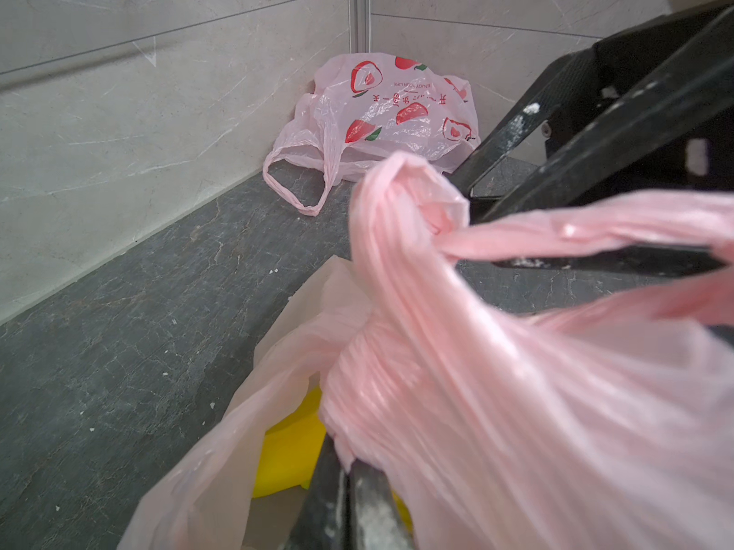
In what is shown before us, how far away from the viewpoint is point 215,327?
1.184ft

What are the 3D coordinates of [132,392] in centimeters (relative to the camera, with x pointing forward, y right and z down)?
(31.2, -24.6, 11.5)

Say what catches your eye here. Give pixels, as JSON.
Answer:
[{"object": "yellow banana", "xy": [291, 448]}]

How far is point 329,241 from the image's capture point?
0.455 meters

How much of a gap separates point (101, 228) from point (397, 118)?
1.652 ft

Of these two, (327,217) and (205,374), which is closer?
(205,374)

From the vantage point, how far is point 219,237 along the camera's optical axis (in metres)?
0.462

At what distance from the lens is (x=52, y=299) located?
1.267ft

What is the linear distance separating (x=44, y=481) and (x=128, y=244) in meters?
0.304

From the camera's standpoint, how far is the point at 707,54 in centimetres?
6.6

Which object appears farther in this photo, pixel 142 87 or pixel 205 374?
pixel 142 87

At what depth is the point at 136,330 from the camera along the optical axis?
0.358 metres

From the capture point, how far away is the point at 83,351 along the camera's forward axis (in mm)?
339

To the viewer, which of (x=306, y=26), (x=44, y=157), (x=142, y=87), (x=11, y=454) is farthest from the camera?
(x=306, y=26)

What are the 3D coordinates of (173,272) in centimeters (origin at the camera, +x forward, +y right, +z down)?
(41.6, -27.3, -0.4)

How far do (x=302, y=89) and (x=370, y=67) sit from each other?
0.156 metres

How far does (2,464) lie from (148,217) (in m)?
0.332

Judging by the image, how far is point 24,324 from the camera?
36.2 centimetres
